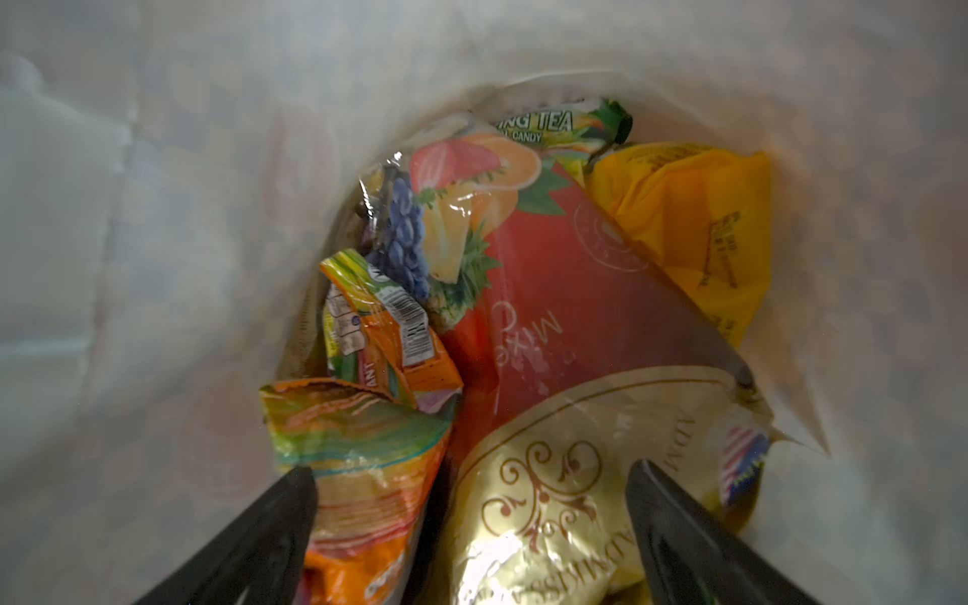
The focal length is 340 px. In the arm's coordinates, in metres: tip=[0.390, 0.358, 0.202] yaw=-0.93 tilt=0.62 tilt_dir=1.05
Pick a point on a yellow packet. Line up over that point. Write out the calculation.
Yellow packet: pixel (692, 220)
Going straight down, the gripper lands at: (486, 462)
Error right in the picture ≈ 0.080 m
Error up in the picture ≈ 0.085 m
Picture right, in the arm's axes = (cos(yaw), sin(yaw)) = (cos(-0.93), sin(-0.93)) = (0.598, -0.802)
Picture up, in the arm's axes = (-sin(yaw), cos(yaw)) = (0.802, 0.598)
Move = error right * picture right + error up * picture up = 0.080 * (0.598, -0.802) + 0.085 * (0.802, 0.598) = (0.116, -0.013) m
Target = tip + move = (0.390, 0.358) + (0.116, -0.013) = (0.506, 0.345) m
Distance to move = sqrt(0.116^2 + (-0.013)^2) = 0.117 m
Lined up before the move (within 0.02 m)? 0.117 >= 0.02, so no
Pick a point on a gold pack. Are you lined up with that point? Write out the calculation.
Gold pack: pixel (549, 498)
Going straight down, the gripper lands at: (486, 462)
Error right in the picture ≈ 0.020 m
Error up in the picture ≈ -0.009 m
Picture right, in the arm's axes = (cos(yaw), sin(yaw)) = (cos(-0.93), sin(-0.93)) = (0.598, -0.802)
Picture up, in the arm's axes = (-sin(yaw), cos(yaw)) = (0.802, 0.598)
Move = error right * picture right + error up * picture up = 0.020 * (0.598, -0.802) + (-0.009) * (0.802, 0.598) = (0.005, -0.021) m
Target = tip + move = (0.390, 0.358) + (0.005, -0.021) = (0.395, 0.337) m
Distance to move = sqrt(0.005^2 + (-0.021)^2) = 0.022 m
Lined up (within 0.02 m)? 0.022 >= 0.02, so no
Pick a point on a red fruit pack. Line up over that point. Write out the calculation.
Red fruit pack: pixel (565, 293)
Going straight down, the gripper lands at: (486, 462)
Error right in the picture ≈ 0.025 m
Error up in the picture ≈ 0.052 m
Picture right, in the arm's axes = (cos(yaw), sin(yaw)) = (cos(-0.93), sin(-0.93)) = (0.598, -0.802)
Picture up, in the arm's axes = (-sin(yaw), cos(yaw)) = (0.802, 0.598)
Move = error right * picture right + error up * picture up = 0.025 * (0.598, -0.802) + 0.052 * (0.802, 0.598) = (0.057, 0.011) m
Target = tip + move = (0.390, 0.358) + (0.057, 0.011) = (0.447, 0.369) m
Distance to move = sqrt(0.057^2 + 0.011^2) = 0.058 m
Lined up before the move (within 0.02 m)? 0.058 >= 0.02, so no
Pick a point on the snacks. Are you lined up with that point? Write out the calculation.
Snacks: pixel (523, 340)
Going straight down, the gripper lands at: (486, 462)
Error right in the picture ≈ 0.011 m
Error up in the picture ≈ 0.037 m
Picture right, in the arm's axes = (cos(yaw), sin(yaw)) = (cos(-0.93), sin(-0.93)) = (0.598, -0.802)
Picture up, in the arm's axes = (-sin(yaw), cos(yaw)) = (0.802, 0.598)
Move = error right * picture right + error up * picture up = 0.011 * (0.598, -0.802) + 0.037 * (0.802, 0.598) = (0.036, 0.013) m
Target = tip + move = (0.390, 0.358) + (0.036, 0.013) = (0.426, 0.371) m
Distance to move = sqrt(0.036^2 + 0.013^2) = 0.038 m
Lined up (within 0.02 m)? 0.038 >= 0.02, so no
